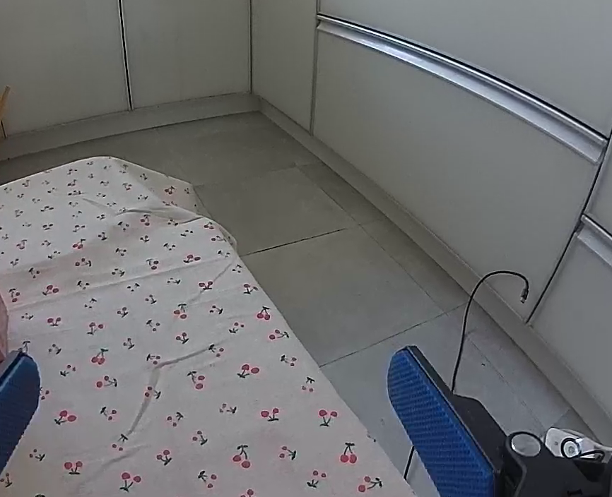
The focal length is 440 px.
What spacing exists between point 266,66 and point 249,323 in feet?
3.473

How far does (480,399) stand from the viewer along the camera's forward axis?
0.636 m

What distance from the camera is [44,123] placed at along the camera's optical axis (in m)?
1.076

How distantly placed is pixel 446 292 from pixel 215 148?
0.766m

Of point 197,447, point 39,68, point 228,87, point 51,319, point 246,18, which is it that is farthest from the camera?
point 228,87

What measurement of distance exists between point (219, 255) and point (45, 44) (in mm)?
965

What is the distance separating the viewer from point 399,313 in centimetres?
77.2

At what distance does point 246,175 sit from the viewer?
1109mm

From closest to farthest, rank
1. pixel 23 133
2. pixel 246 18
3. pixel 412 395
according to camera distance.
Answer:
pixel 412 395
pixel 23 133
pixel 246 18

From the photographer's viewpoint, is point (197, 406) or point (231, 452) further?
point (197, 406)

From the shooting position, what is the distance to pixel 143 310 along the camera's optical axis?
1.234ft

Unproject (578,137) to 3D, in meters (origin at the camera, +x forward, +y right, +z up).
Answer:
(0.488, 0.374, 0.140)

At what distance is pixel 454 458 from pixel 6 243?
503 mm

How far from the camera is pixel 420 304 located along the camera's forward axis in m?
0.796

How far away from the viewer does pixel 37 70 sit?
38.28 inches

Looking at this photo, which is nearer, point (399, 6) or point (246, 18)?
point (399, 6)

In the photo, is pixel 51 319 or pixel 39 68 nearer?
pixel 51 319

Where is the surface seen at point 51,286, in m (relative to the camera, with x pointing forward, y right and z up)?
(0.382, -0.252, -0.040)

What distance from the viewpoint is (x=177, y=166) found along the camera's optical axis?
1.123 meters

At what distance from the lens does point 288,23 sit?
1.044 meters

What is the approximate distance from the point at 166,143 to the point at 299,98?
422mm

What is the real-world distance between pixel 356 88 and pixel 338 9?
182mm

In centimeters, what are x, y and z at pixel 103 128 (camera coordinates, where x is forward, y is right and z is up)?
(119.2, -60.9, 37.3)
